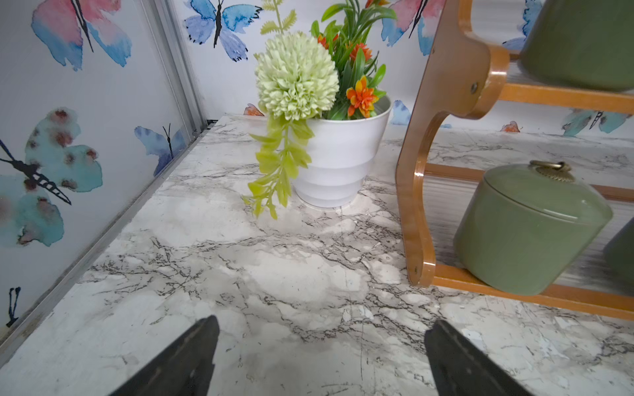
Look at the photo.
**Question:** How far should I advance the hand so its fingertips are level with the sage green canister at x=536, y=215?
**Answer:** Around 6.1 centimeters

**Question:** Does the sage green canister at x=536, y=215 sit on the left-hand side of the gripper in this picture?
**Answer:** No

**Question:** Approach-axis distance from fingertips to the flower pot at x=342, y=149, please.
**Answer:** Around 14.6 centimeters

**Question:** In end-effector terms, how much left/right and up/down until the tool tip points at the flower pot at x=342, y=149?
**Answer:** Right: 2.1 centimeters / up: 3.4 centimeters

